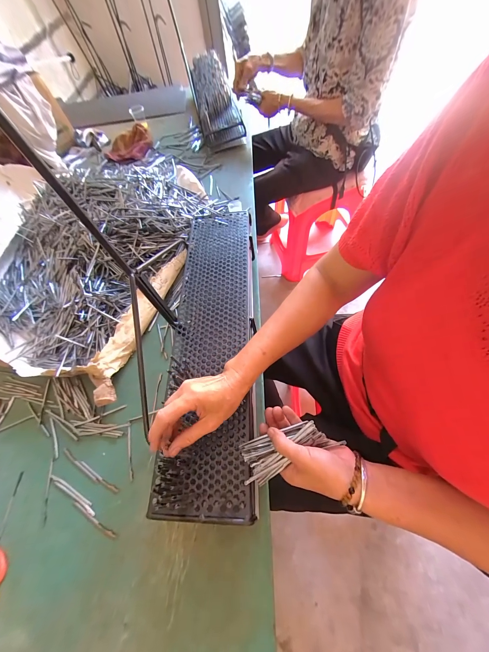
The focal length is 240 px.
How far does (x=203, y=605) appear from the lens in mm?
332

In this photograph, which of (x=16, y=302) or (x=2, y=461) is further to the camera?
(x=16, y=302)

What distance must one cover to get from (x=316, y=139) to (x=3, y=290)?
1108mm

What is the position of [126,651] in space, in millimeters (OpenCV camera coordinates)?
(-161, 443, 324)

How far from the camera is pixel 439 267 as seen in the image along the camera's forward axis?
0.695ft

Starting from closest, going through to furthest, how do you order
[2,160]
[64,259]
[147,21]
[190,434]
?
[190,434]
[64,259]
[2,160]
[147,21]

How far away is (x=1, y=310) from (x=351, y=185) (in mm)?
1245

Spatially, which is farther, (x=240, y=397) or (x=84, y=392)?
(x=84, y=392)

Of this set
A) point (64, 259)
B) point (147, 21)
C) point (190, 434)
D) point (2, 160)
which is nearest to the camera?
point (190, 434)

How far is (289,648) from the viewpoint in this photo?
70.9 centimetres

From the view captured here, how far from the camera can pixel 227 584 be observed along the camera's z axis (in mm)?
336

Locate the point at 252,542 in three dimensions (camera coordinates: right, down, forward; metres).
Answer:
(0.013, 0.323, 0.355)

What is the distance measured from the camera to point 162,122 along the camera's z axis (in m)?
1.109

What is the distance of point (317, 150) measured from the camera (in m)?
0.849

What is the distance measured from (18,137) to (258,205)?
0.870m

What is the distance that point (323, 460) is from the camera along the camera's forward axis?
281 mm

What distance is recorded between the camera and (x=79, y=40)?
4.922 ft

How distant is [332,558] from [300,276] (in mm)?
1169

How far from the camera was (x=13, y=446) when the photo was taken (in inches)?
18.99

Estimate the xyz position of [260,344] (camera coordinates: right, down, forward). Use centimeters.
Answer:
(2.4, 2.7, 34.6)

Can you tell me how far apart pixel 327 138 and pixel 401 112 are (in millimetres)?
258

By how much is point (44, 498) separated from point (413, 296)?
655 mm

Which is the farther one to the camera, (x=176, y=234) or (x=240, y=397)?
(x=176, y=234)
